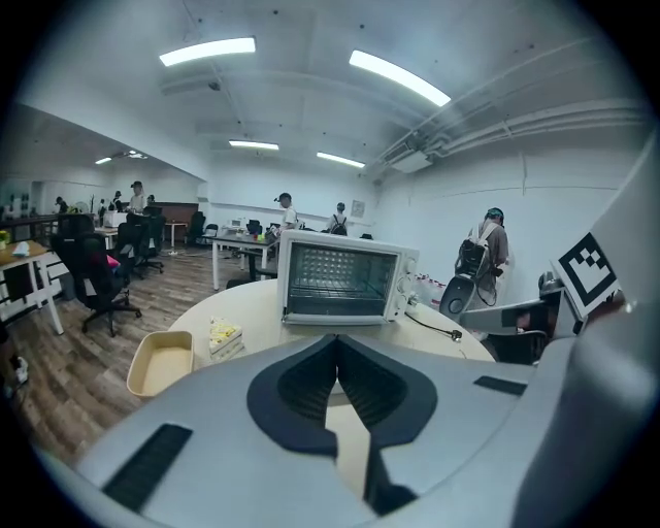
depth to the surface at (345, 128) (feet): 9.3
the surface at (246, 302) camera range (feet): 1.7
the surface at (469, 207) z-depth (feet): 6.8
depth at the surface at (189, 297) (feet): 5.1
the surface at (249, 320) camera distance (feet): 1.4
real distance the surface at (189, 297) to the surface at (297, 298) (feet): 6.7
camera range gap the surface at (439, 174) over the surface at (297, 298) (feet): 7.1
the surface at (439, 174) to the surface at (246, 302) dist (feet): 12.9
